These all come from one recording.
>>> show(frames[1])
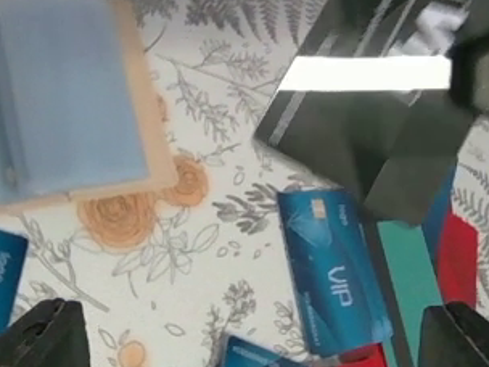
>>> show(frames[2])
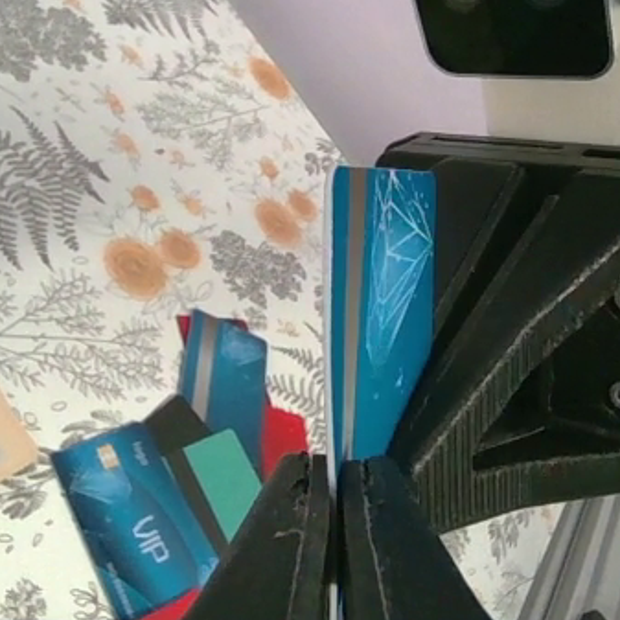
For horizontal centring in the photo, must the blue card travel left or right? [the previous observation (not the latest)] left
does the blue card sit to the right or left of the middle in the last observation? left
